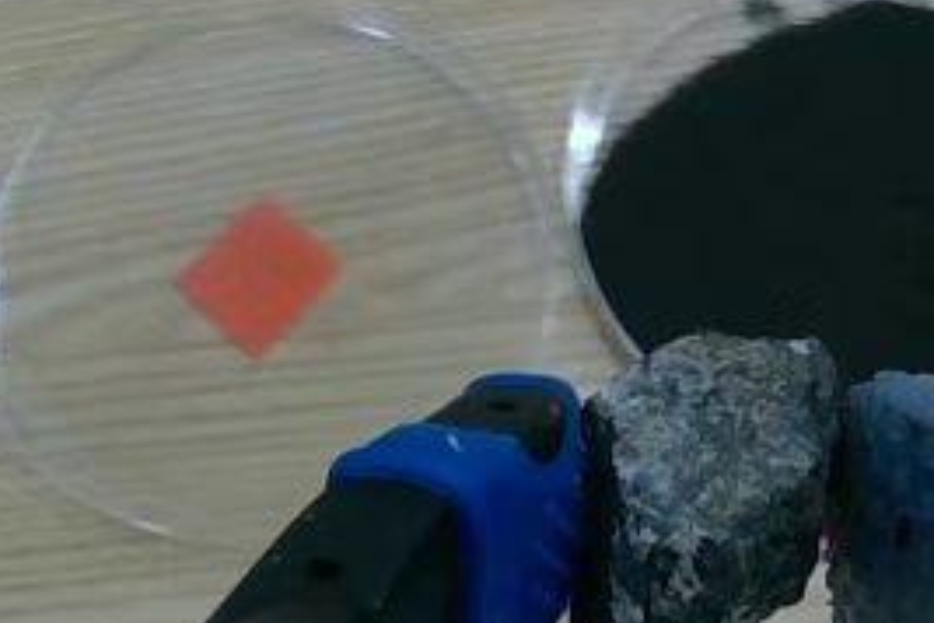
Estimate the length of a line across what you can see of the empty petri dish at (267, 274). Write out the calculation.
Real size ~ 9.2 cm
Opposite edges: (5, 426), (493, 98)
Apparent size = sqrt((493 - 5)**2 + (426 - 98)**2) = 588 px
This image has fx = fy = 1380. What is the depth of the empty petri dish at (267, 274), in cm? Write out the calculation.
Distance from the camera = focal length * real size / apparent size = 1380 * 9.2 / 588 = 21.6 cm
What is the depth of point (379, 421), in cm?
20.9
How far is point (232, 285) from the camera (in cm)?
21.5
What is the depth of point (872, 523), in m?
0.131
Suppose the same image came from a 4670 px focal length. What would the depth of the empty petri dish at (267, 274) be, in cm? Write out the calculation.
Distance from the camera = focal length * real size / apparent size = 4670 * 9.2 / 588 = 73.1 cm
